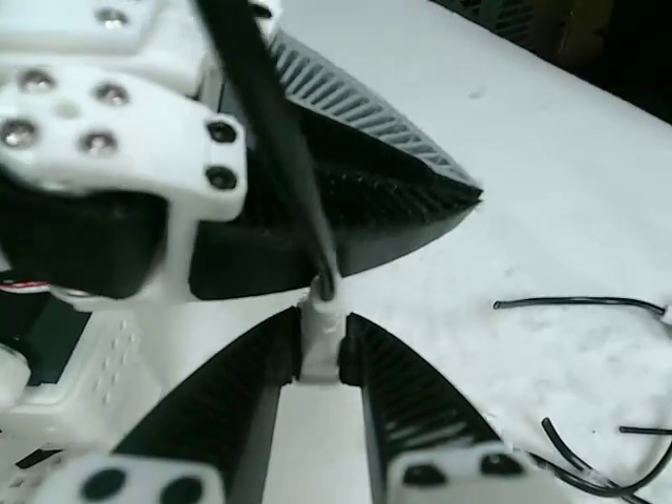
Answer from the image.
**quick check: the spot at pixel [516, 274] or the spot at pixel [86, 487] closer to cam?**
It's the spot at pixel [86, 487].

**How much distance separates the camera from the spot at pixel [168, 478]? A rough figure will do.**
About 7 cm from the camera.

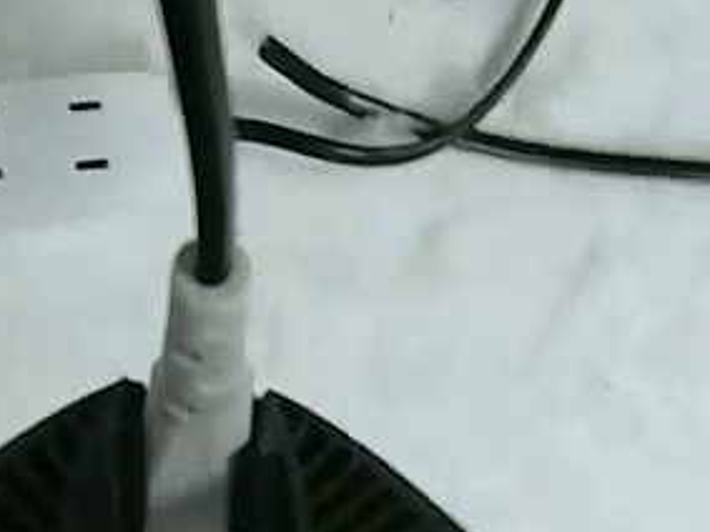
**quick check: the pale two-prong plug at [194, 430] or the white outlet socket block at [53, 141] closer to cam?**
It's the pale two-prong plug.

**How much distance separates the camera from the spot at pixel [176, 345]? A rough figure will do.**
About 12 cm from the camera.

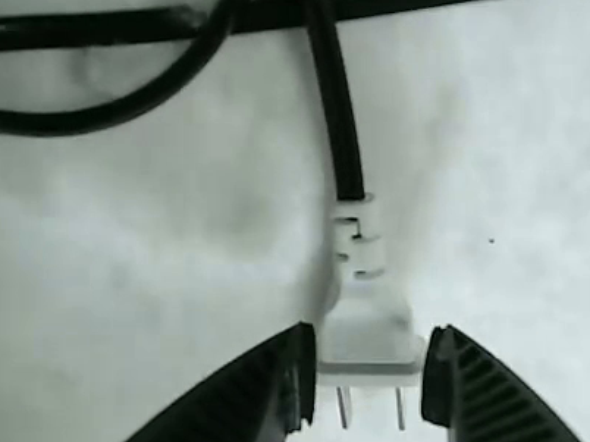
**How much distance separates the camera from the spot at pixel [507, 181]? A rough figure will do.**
About 12 cm from the camera.

